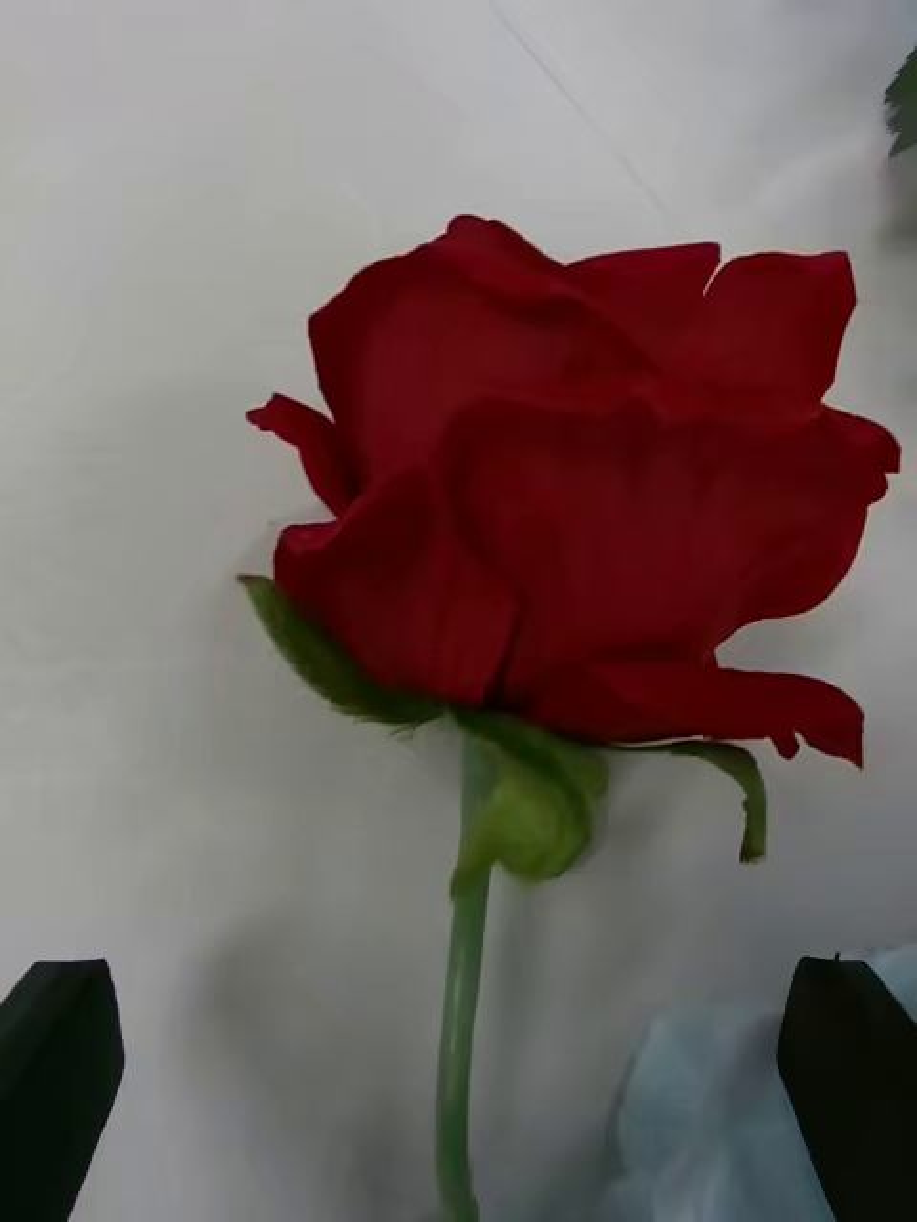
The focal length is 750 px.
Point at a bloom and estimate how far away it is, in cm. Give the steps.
Pixel: (574, 501)
Edges: (546, 727), (592, 258)
Apparent size = √((592 − 546)² + (727 − 258)²) = 471 px
Actual size ≈ 5.5 cm
Depth = focal length × actual size ÷ apparent size = 750 × 5.5 ÷ 471 = 8.8 cm
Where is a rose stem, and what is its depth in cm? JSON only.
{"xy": [459, 1032], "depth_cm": 13.2}
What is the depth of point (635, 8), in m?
0.17
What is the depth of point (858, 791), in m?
0.15
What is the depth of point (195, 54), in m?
0.16
